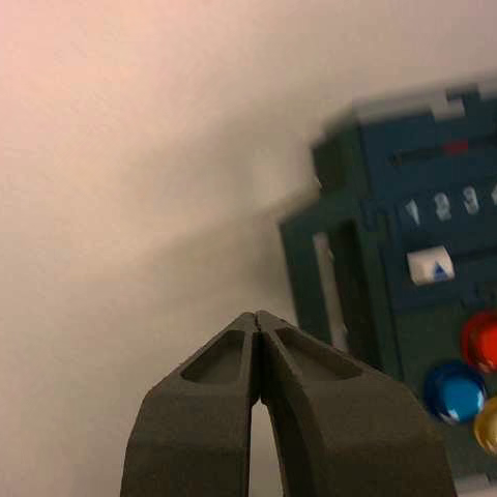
I'd like to know the width of the bottom slider at (431,267). Answer: 0.9 in
Next, the distance between the bottom slider at (431,267) and the box at (379,249). Answer: 1.1 in
what is distance of the bottom slider at (431,267) to the camera Answer: 9.2 in
